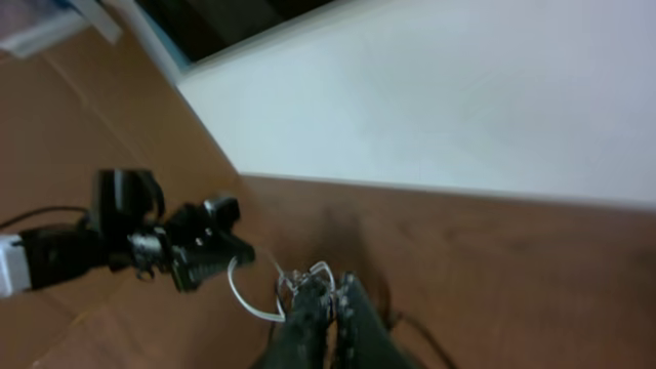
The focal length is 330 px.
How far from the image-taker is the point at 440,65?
480 mm

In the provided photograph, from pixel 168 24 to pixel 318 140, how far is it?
22.03 inches

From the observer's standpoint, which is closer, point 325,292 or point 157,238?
point 325,292

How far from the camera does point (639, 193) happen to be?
0.441m

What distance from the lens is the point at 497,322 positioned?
41.9cm

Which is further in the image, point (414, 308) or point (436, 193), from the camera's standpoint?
point (436, 193)

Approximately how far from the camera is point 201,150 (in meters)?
1.086

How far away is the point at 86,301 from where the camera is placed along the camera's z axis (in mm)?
897

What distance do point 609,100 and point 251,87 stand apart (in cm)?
66.4

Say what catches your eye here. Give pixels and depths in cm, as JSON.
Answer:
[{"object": "white wall", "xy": [431, 92], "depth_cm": 51.9}]

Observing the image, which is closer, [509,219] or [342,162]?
[509,219]

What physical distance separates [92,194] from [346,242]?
0.429 metres

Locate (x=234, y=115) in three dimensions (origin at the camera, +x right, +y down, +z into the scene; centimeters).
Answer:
(-25.5, -19.0, 93.4)

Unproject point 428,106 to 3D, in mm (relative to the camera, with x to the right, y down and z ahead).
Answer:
(169, -125, 540)

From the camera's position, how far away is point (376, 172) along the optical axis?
2.409ft

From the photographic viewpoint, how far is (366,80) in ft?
1.899

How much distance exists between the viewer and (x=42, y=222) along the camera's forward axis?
82.5cm

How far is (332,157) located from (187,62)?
556 mm
